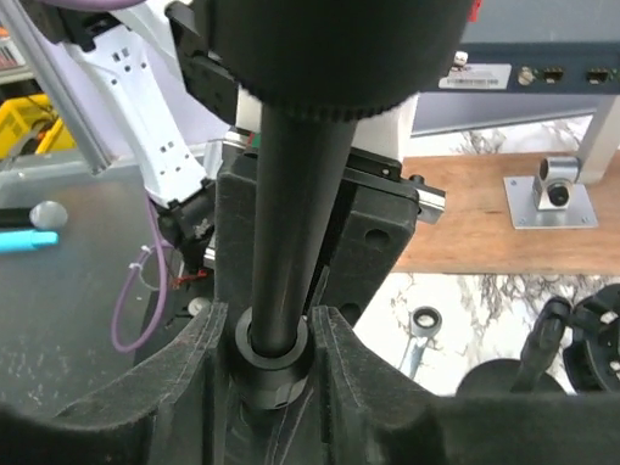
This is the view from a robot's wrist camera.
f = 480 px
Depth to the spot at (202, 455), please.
Looks like 4.2 inches.
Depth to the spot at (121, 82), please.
Looks like 18.2 inches.
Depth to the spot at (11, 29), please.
Looks like 26.2 inches.
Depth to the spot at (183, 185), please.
Looks like 21.9 inches.
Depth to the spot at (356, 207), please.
Looks like 6.0 inches.
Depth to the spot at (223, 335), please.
Looks like 5.3 inches.
